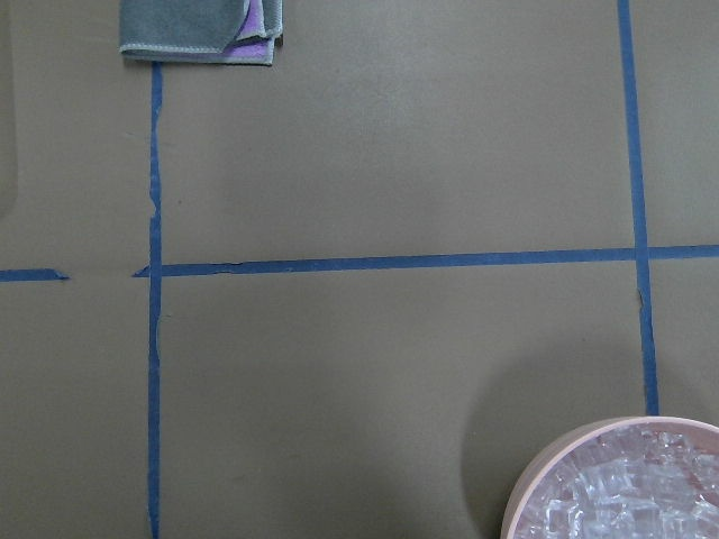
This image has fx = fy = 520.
<question>Range to the spot at column 643, row 44?
(A) 674 mm (B) 440 mm</question>
<answer>B</answer>
<question>What's the camera depth reading for the spot at column 32, row 486?
(A) 846 mm (B) 425 mm (C) 214 mm</question>
<answer>B</answer>
<question>What's the camera depth reading for the spot at column 574, row 24?
(A) 781 mm (B) 443 mm</question>
<answer>B</answer>
